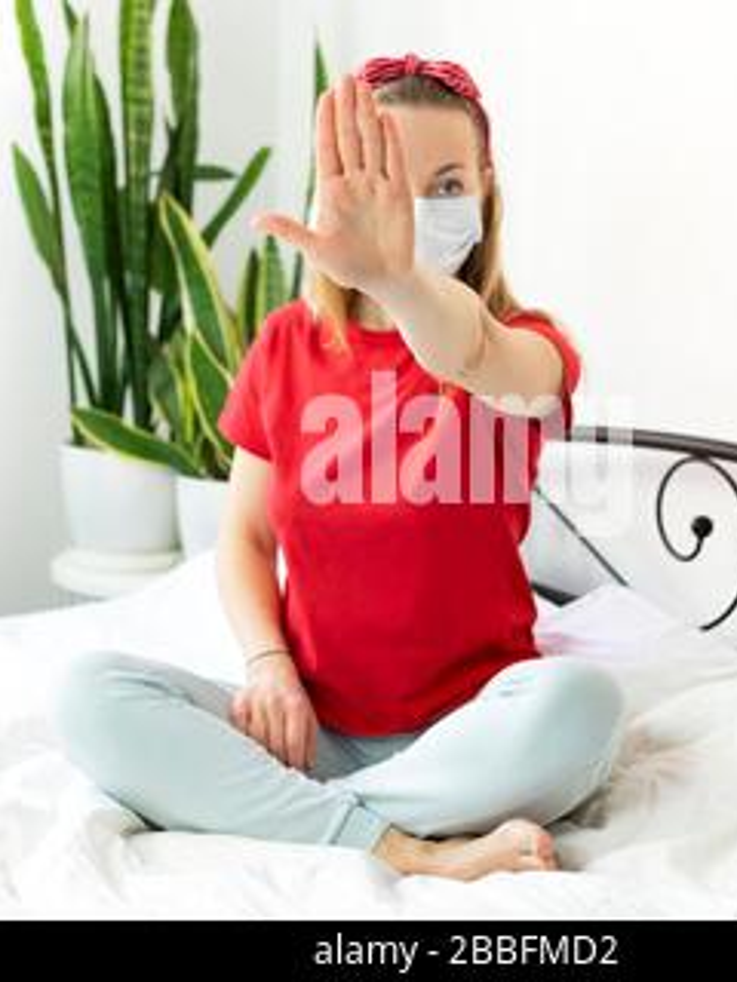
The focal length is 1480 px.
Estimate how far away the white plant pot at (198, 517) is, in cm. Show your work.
Edge pixels: (202, 478), (191, 558)
Physical size: about 12.3 cm
Size in pixels = sqrt((202 - 191)^2 + (558 - 478)^2) = 81 px
Distance from the camera = focal length * physical size / size in pixels = 1480 * 12.3 / 81 = 224.7 cm
